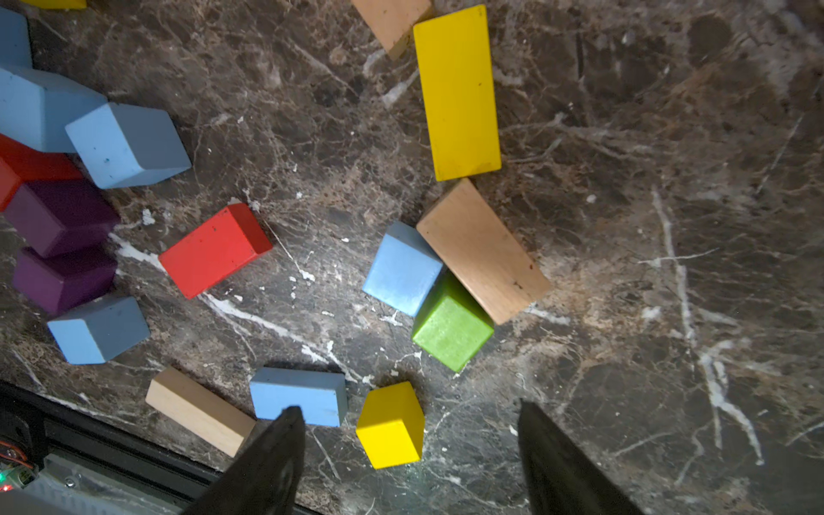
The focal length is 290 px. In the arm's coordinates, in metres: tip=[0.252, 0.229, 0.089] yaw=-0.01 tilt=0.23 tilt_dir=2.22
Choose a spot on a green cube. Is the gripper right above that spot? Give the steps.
Green cube: pixel (449, 327)
Where the gripper would land: (426, 336)
Error right in the picture: about 0.011 m
Error up in the picture: about 0.005 m
Picture right, in the arm's axes = (cos(yaw), sin(yaw)) = (cos(-0.01), sin(-0.01)) = (1.000, -0.010)
Picture up, in the arm's axes = (-sin(yaw), cos(yaw)) = (0.010, 1.000)
Move = error right * picture right + error up * picture up = 0.011 * (1.000, -0.010) + 0.005 * (0.010, 1.000) = (0.011, 0.005) m
Target = tip + move = (0.252, 0.229) + (0.011, 0.005) = (0.263, 0.234) m
Distance to move = sqrt(0.011^2 + 0.005^2) = 0.012 m
Lined up (within 0.02 m)? 0.012 < 0.02, so yes
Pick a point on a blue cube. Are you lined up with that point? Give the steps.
Blue cube: pixel (403, 270)
Where the gripper would land: (426, 336)
Error right in the picture: about -0.011 m
Error up in the picture: about 0.032 m
Picture right, in the arm's axes = (cos(yaw), sin(yaw)) = (cos(-0.01), sin(-0.01)) = (1.000, -0.010)
Picture up, in the arm's axes = (-sin(yaw), cos(yaw)) = (0.010, 1.000)
Move = error right * picture right + error up * picture up = -0.011 * (1.000, -0.010) + 0.032 * (0.010, 1.000) = (-0.011, 0.032) m
Target = tip + move = (0.252, 0.229) + (-0.011, 0.032) = (0.241, 0.261) m
Distance to move = sqrt((-0.011)^2 + 0.032^2) = 0.034 m
Lined up (within 0.02 m)? 0.034 >= 0.02, so no
